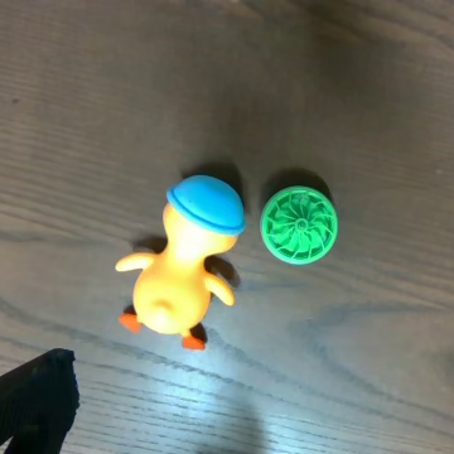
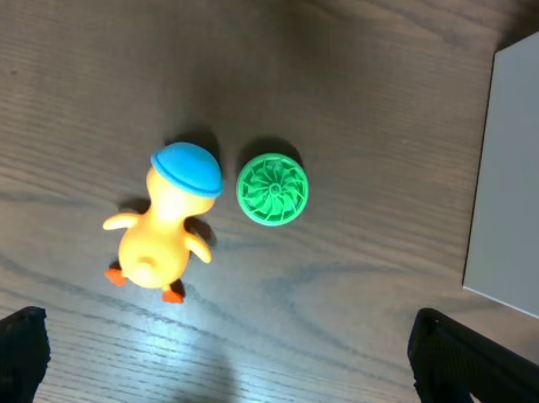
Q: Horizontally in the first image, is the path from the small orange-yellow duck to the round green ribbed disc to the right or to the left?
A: right
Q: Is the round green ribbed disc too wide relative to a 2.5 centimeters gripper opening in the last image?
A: Yes
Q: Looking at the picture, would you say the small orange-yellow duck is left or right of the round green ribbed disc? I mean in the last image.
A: left
